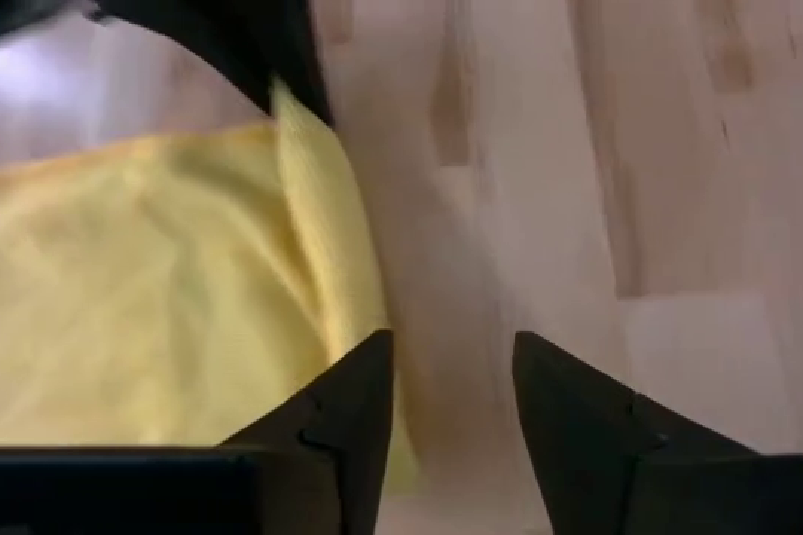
find the forward offset of the towel at [119, 283] from the fingertips along the approach axis
In meters, please. Return JSON. Answer: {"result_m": 0.092}
Looking at the image, is the towel at [119, 283] situated on the gripper's left or right? Return JSON. Answer: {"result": "left"}
